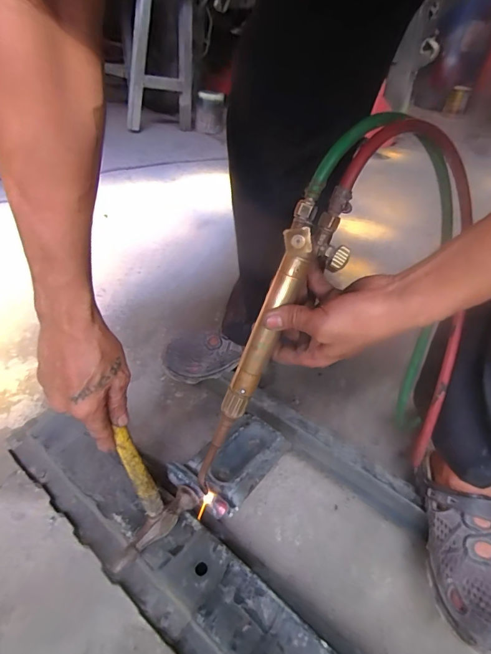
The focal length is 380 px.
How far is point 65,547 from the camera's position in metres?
0.510

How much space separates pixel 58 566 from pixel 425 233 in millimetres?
1315

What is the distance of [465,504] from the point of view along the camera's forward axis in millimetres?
470

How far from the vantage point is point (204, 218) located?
1.293 m

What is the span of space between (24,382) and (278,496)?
525mm

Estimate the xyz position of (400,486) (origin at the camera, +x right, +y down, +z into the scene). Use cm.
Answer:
(22.4, 22.9, 54.6)

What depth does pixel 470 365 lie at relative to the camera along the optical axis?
456 millimetres

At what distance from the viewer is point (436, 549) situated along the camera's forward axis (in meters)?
0.464

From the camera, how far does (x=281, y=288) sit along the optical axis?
1.167 feet

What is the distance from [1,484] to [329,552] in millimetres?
502

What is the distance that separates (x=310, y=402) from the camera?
745 mm

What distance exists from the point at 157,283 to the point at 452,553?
0.824 m

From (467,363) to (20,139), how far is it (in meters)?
0.499

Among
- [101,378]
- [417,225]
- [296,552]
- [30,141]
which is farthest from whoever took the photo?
[417,225]

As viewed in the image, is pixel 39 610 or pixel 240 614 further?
pixel 39 610

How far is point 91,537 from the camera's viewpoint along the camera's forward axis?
49.0 centimetres

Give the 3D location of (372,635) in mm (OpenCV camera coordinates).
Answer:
(158, 382, 471)

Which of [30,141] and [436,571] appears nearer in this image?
[30,141]

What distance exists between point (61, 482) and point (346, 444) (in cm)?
42.4

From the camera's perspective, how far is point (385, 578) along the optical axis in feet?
1.685

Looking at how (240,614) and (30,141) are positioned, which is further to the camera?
(240,614)

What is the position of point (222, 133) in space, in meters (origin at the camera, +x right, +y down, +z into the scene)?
(-0.131, -1.111, 2.179)

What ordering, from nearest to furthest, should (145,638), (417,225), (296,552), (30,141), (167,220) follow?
(30,141), (145,638), (296,552), (417,225), (167,220)
